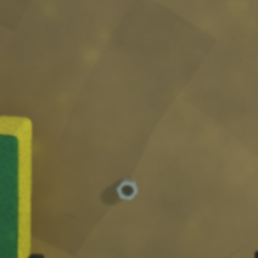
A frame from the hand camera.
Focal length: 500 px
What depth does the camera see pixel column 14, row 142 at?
0.220 metres

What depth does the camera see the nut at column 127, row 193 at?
0.264 metres

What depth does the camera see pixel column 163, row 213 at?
0.269 metres

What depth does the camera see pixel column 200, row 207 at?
0.268 metres

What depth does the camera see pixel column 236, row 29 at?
0.241 metres

